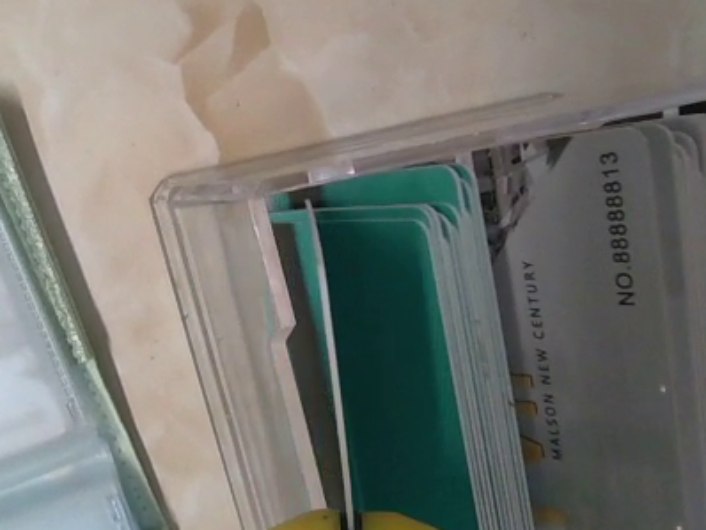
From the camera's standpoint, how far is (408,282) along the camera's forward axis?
0.364 ft

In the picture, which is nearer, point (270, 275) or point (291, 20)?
point (270, 275)

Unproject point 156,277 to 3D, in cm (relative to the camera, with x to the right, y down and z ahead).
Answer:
(-4.3, 0.3, 15.2)

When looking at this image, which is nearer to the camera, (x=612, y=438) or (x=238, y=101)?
(x=612, y=438)

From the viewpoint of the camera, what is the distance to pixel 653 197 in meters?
0.10

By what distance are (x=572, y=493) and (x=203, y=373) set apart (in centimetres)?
8.2

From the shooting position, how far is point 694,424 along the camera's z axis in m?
0.11

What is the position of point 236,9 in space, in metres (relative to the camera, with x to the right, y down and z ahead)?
(-0.024, -0.053, 0.147)

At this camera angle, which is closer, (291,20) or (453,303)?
(453,303)

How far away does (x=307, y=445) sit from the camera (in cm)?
12.3

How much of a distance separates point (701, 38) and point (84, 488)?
0.586 feet

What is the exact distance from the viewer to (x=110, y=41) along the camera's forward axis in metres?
0.14

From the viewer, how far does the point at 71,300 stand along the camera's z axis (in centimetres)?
14.8

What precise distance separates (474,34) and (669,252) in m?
0.08

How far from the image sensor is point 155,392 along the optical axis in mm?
156

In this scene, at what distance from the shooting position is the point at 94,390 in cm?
15.1

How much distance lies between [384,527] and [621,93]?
0.421 ft

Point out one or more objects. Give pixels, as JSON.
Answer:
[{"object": "thin card", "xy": [334, 385]}, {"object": "clear tiered stand", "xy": [210, 314]}]
